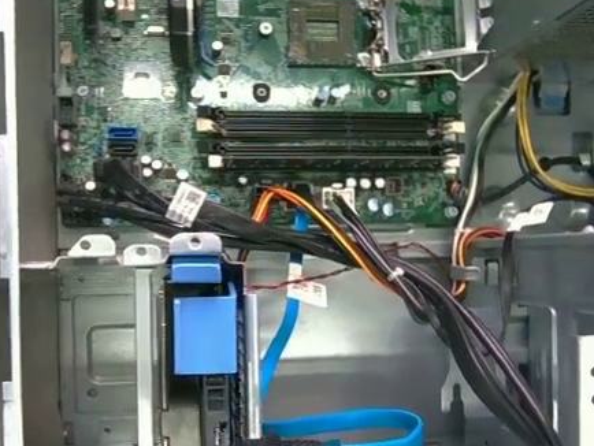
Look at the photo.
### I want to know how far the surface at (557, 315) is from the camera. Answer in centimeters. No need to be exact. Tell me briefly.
The surface at (557, 315) appears at a camera distance of 26 cm.

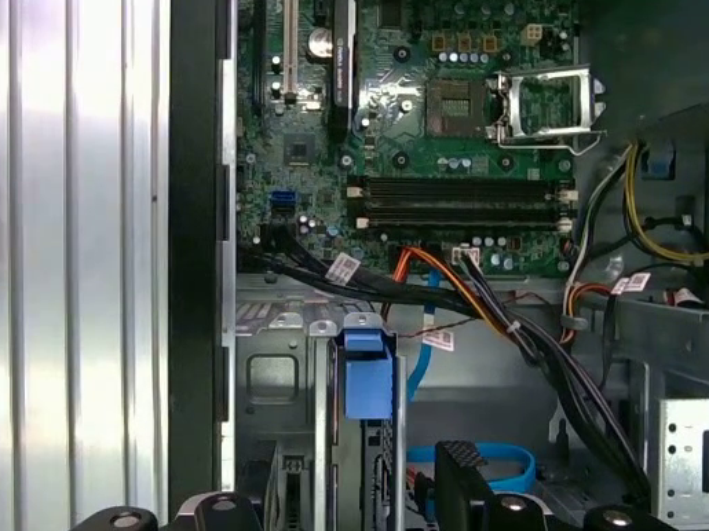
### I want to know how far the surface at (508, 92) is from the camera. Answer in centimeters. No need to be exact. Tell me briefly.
The surface at (508, 92) appears at a camera distance of 39 cm.

